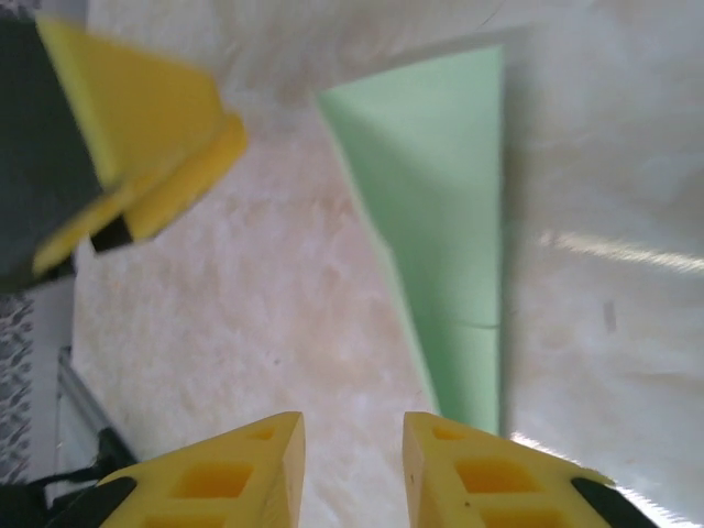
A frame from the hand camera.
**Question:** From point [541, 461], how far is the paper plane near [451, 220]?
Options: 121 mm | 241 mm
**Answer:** 121 mm

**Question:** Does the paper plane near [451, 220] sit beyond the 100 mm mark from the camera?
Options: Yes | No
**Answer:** Yes

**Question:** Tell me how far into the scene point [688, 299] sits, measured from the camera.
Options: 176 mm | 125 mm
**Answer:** 125 mm

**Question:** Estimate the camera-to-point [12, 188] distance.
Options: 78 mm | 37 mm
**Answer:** 78 mm

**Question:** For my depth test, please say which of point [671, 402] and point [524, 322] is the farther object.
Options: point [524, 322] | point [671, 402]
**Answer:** point [524, 322]

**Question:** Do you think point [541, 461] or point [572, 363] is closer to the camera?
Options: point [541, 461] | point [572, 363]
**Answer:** point [541, 461]

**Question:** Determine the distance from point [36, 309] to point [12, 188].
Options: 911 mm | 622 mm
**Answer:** 622 mm

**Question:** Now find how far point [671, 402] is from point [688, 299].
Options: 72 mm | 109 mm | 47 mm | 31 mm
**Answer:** 31 mm

